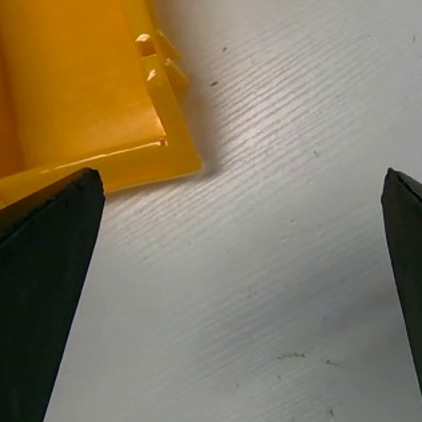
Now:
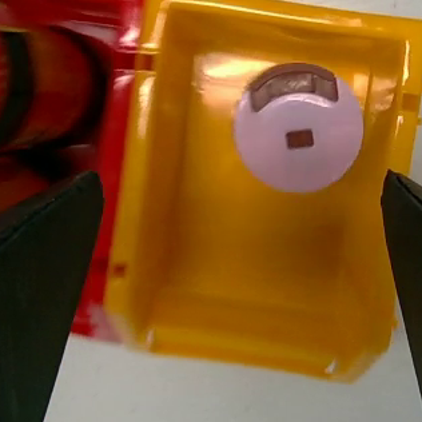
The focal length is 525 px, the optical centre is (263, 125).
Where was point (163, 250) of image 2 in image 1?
[3, 134]
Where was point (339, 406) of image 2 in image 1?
[222, 219]
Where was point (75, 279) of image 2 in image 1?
on the gripper
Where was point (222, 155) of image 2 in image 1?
[37, 46]
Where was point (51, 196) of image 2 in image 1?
on the gripper
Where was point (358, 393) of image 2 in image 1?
[234, 199]
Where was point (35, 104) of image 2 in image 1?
out of view
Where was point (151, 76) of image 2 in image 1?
out of view
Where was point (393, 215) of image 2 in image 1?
on the gripper
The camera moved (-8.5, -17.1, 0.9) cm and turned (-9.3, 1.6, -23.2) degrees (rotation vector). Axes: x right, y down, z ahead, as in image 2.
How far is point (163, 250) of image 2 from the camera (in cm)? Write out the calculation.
In image 1: (3, 134)
Lens distortion: small
Corrected for the turn = (3, 134) rotated by (9.3, -1.6, 23.2) degrees = (13, -61)
Parallax in y = -61 - 250 = -311 px
Pixels from centre = -61 - 125 = -186 px
Depth = (focal length * move down - pixels from centre * move ahead) / parallax = (525 * (-17.1) - (-186) * 0.9) / (-311) = (-8977.5 - (-167.4)) / (-311) = -8810.1 / (-311) = 28.3 cm
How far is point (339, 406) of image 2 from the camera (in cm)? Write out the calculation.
In image 1: (222, 219)
Lens distortion: small
Corrected for the turn = (222, 219) rotated by (9.3, -1.6, 23.2) degrees = (192, 109)
Parallax in y = 109 - 406 = -297 px
Pixels from centre = 109 - 125 = -16 px
Depth = (focal length * move down - pixels from centre * move ahead) / parallax = (525 * (-17.1) - (-16) * 0.9) / (-297) = (-8977.5 - (-14.4)) / (-297) = -8963.1 / (-297) = 30.2 cm
